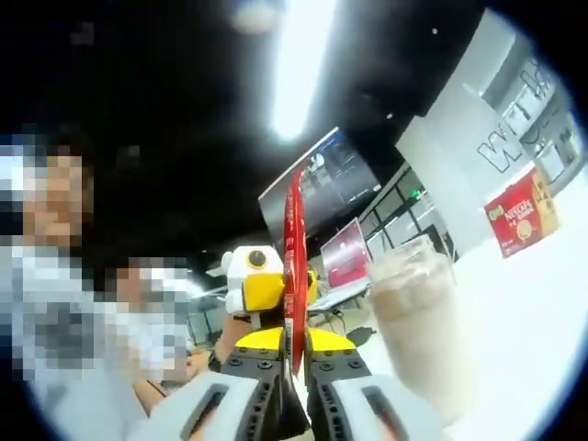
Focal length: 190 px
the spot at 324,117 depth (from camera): 1.90 m.
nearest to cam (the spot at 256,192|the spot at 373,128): The spot at 373,128.
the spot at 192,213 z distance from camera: 2.67 m.
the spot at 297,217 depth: 0.12 m.
